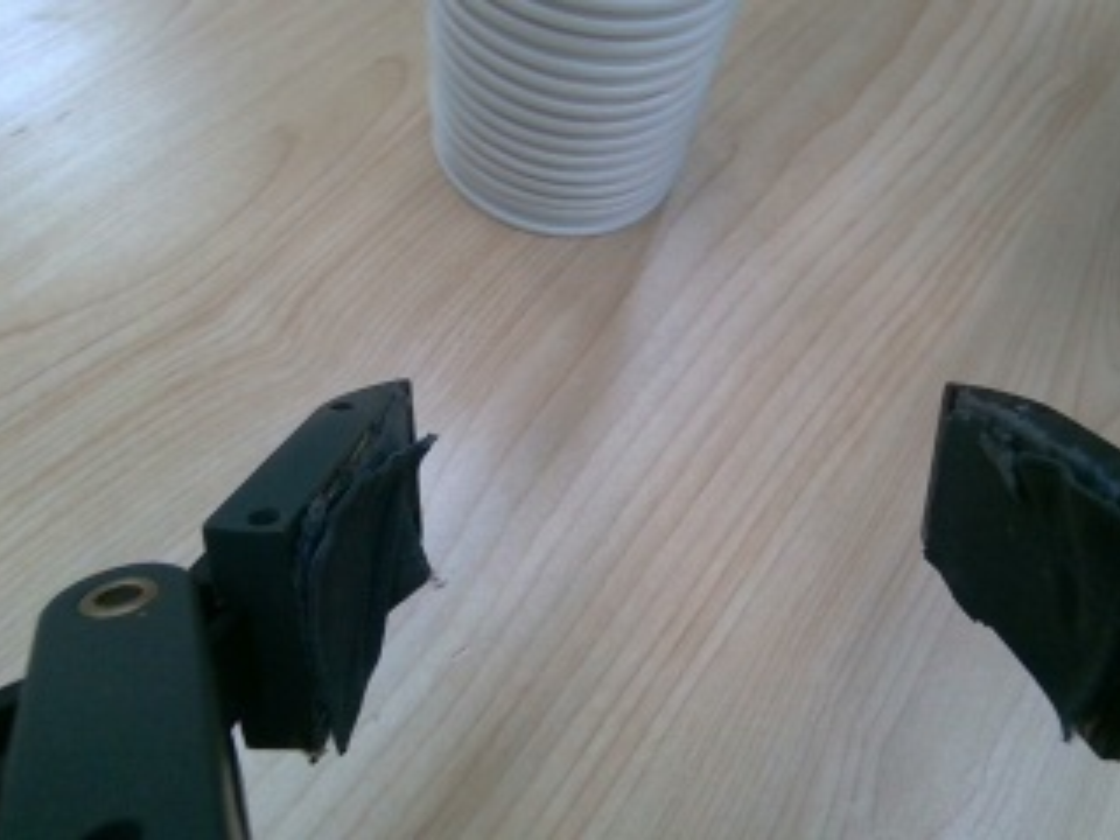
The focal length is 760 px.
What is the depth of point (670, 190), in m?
0.22
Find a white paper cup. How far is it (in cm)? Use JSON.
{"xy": [568, 78], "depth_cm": 16.1}
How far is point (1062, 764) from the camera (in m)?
0.17
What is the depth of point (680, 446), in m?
0.19
